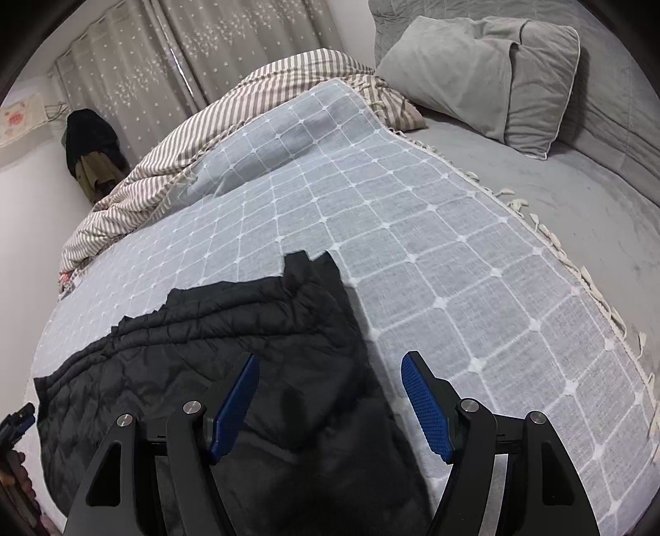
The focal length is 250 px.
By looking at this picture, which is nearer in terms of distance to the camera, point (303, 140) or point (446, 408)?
point (446, 408)

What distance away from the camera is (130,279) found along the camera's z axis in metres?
0.482

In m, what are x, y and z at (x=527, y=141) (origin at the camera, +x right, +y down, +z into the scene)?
(0.400, -0.306, 0.339)

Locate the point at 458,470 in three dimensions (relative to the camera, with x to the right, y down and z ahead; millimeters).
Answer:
(32, 47, 47)

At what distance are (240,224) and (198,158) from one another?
35.4cm

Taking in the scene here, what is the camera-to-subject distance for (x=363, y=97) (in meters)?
0.505

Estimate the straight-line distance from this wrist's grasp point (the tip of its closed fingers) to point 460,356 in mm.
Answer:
120

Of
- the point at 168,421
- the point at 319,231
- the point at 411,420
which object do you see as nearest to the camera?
the point at 168,421

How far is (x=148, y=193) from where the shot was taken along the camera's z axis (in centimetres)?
61.8

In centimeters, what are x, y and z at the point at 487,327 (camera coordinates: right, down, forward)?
(13.6, 3.3, 19.3)

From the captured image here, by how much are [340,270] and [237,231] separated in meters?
0.251

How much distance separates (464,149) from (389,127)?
20.3 centimetres

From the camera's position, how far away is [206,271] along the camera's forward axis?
1.259 ft

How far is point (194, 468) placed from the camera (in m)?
0.046

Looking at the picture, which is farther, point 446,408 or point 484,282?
point 484,282

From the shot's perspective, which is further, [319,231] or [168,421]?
[319,231]

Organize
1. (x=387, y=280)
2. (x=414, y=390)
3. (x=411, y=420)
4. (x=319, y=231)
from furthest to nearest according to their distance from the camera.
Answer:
1. (x=319, y=231)
2. (x=387, y=280)
3. (x=411, y=420)
4. (x=414, y=390)

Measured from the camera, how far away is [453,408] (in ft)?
0.239

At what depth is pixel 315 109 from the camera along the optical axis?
532 mm

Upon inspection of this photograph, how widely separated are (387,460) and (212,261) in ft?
1.297

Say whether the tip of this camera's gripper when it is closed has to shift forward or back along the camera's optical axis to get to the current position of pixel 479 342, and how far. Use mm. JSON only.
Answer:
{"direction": "forward", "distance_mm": 59}

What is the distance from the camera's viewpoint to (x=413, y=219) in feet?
1.027

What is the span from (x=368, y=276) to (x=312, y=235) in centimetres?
12.1

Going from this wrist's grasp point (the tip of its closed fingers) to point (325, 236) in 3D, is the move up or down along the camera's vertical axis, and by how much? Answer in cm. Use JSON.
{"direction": "up", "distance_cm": 11.0}

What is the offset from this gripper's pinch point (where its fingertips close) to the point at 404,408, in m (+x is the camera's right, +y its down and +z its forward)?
(0.054, 0.055, 0.046)

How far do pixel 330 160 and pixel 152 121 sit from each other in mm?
2026

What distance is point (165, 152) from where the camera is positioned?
0.596 m
